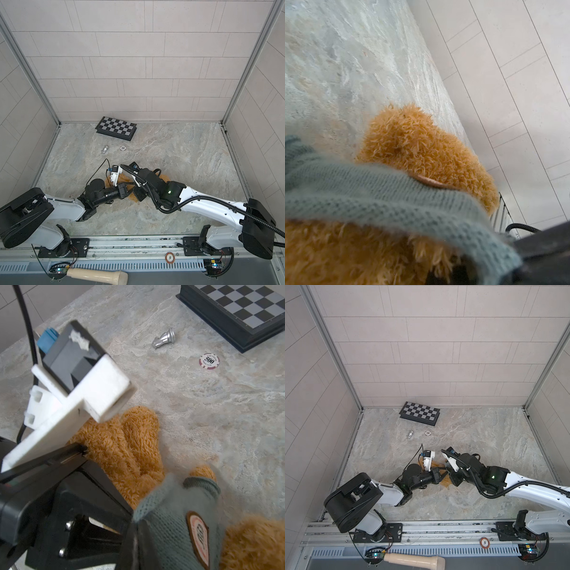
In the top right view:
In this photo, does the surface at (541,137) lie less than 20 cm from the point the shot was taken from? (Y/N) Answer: N
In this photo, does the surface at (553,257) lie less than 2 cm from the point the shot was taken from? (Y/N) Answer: N
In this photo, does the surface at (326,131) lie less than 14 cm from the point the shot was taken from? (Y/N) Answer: N
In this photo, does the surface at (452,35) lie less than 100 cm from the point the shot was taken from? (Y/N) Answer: Y
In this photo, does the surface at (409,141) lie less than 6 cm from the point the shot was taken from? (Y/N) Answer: N
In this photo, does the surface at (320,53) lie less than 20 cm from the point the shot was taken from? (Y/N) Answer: N
